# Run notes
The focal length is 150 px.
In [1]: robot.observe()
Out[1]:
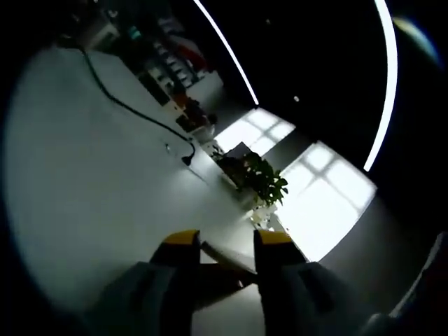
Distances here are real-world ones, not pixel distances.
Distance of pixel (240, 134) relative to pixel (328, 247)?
3.43m
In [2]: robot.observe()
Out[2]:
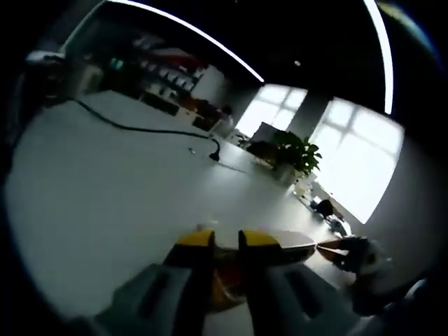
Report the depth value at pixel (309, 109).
2.61m
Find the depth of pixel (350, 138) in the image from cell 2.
1.82m
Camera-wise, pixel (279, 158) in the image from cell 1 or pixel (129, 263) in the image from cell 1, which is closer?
pixel (129, 263) in the image from cell 1
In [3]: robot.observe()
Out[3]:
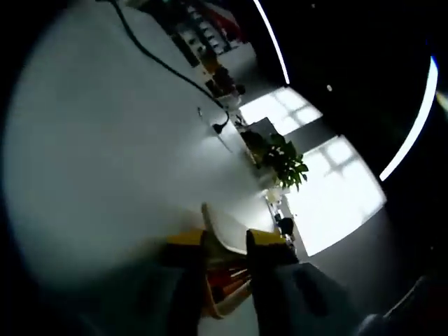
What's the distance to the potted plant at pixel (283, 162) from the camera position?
0.96m
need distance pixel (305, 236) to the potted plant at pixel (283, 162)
1.75m
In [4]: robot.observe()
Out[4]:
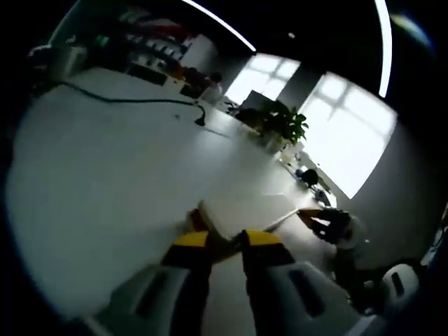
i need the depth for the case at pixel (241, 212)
0.14m
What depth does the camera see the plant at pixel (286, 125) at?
0.93m
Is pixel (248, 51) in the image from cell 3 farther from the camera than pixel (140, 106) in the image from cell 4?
yes
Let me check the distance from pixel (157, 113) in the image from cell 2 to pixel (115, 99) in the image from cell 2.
0.26m
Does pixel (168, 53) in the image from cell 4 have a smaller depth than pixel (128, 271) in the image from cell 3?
no
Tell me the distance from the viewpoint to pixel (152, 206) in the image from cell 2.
0.16m
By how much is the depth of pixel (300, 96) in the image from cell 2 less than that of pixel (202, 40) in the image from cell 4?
0.53m
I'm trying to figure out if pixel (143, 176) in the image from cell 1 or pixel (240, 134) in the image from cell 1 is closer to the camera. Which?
pixel (143, 176) in the image from cell 1
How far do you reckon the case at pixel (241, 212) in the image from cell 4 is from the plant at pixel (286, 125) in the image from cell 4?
0.93m
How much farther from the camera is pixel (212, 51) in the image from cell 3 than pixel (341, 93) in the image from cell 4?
1.65m
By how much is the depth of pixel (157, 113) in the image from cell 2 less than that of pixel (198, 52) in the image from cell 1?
2.93m
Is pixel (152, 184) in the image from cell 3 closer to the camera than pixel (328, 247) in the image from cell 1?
yes
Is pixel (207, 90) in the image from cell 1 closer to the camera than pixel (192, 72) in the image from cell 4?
no
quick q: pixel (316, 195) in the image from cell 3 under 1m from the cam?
no
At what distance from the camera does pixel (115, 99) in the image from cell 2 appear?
0.47m
